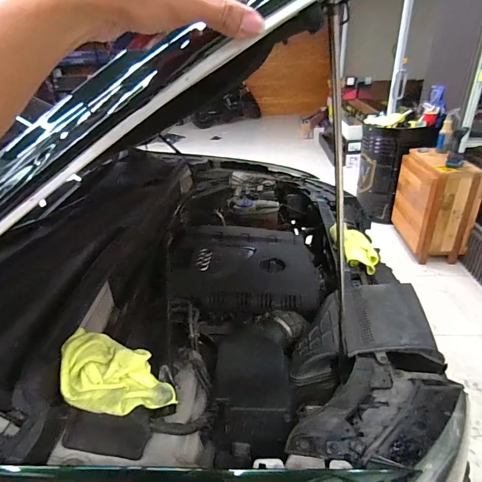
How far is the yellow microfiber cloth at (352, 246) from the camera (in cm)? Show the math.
Opposite edges: (335, 224), (370, 275)
Real size: about 22.0 cm
Size in the image = sqrt((370 - 335)^2 + (275 - 224)^2) = 62 px
Focal length: about 340 px
Depth = focal length * real size / size in the image = 340 * 22.0 / 62 = 120.6 cm
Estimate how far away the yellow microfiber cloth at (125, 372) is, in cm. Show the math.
Opposite edges: (60, 366), (176, 393)
Real size: about 23.7 cm
Size in the image = sqrt((176 - 60)^2 + (393 - 366)^2) = 119 px
Depth = focal length * real size / size in the image = 340 * 23.7 / 119 = 67.7 cm
